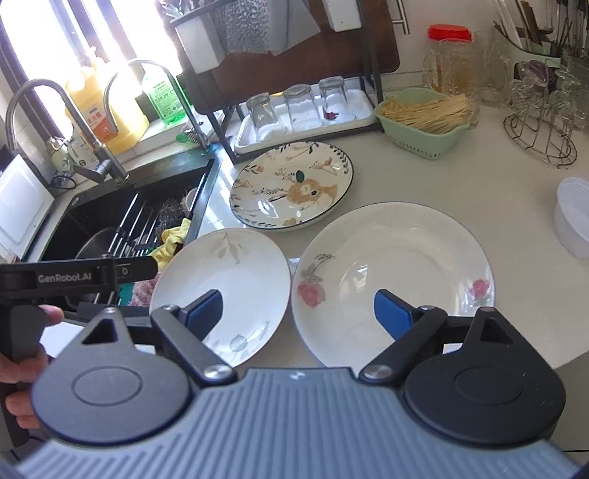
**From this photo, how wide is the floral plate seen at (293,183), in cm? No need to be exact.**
Something like 18 cm.

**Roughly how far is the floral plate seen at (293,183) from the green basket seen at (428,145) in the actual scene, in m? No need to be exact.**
0.20 m

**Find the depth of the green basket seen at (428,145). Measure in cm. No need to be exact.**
Estimated at 33 cm.

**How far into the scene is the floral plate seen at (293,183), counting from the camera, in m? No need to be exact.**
Estimated at 0.40 m.

